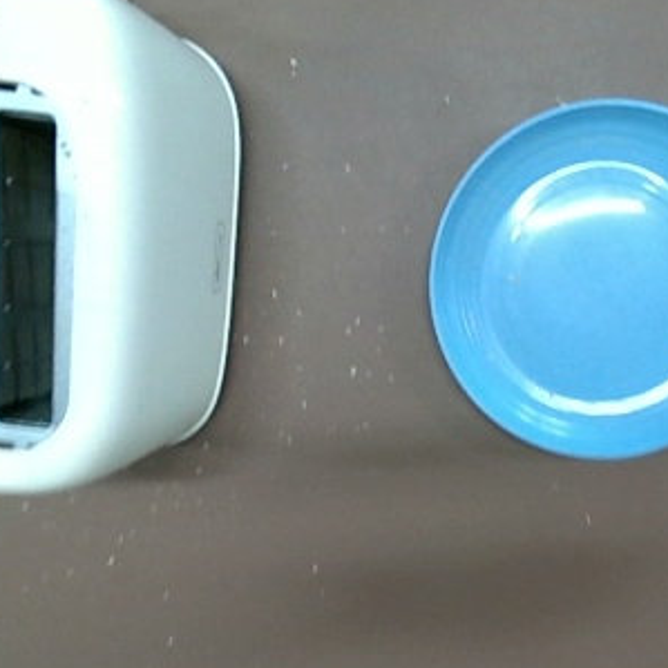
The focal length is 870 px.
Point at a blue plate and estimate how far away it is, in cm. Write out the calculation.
Location: (611, 262)
Endpoints: (607, 101), (607, 456)
Size in the image = 456 − 101 = 355 px
Physical size ≈ 19.7 cm
Distance from the camera = focal length × physical size / size in the image = 870 × 19.7 / 355 = 48.3 cm
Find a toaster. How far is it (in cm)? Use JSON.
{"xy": [88, 121], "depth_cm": 34.1}
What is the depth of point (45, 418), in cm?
40.0
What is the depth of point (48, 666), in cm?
56.8
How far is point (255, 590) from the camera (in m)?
0.55
